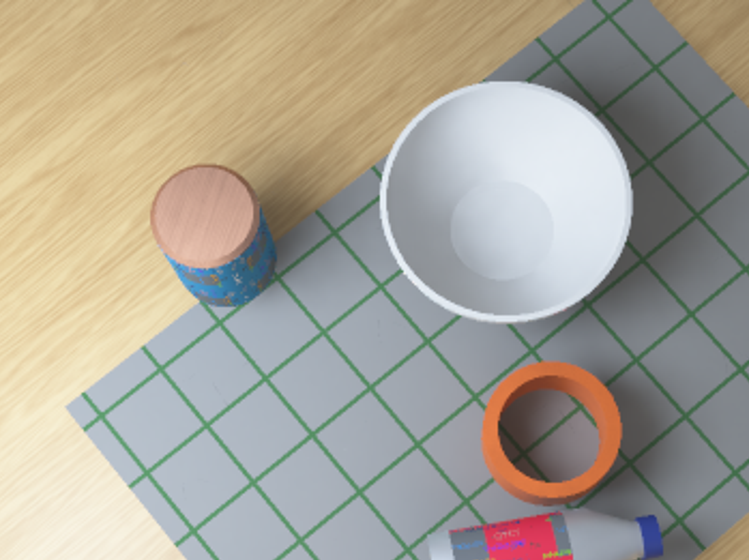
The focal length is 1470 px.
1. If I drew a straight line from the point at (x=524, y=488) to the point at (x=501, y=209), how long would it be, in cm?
22
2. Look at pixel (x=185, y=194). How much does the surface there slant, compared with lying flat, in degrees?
0
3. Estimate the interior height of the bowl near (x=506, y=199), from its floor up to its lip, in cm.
7
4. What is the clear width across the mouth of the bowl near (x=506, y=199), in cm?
17
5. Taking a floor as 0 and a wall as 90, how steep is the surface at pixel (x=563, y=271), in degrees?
46
